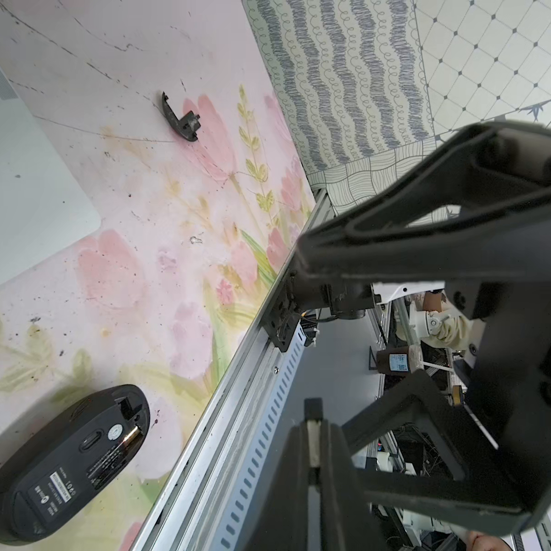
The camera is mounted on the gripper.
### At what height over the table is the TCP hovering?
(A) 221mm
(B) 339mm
(A) 221mm

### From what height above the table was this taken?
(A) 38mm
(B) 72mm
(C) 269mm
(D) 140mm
(C) 269mm

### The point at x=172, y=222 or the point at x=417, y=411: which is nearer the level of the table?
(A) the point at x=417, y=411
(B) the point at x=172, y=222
(B) the point at x=172, y=222

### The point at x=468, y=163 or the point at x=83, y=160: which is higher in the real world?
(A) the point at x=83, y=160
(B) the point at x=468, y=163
(B) the point at x=468, y=163

